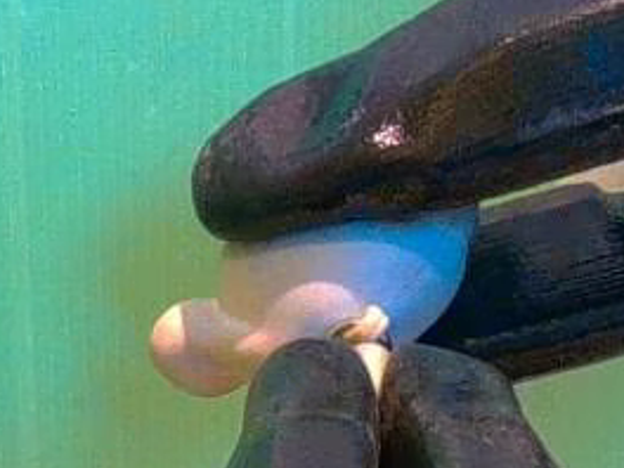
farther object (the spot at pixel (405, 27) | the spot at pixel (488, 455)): The spot at pixel (405, 27)
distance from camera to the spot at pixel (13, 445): 0.170 meters
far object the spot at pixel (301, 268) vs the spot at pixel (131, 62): The spot at pixel (131, 62)
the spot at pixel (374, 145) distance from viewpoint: 0.106 meters
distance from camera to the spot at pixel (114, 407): 0.181 meters
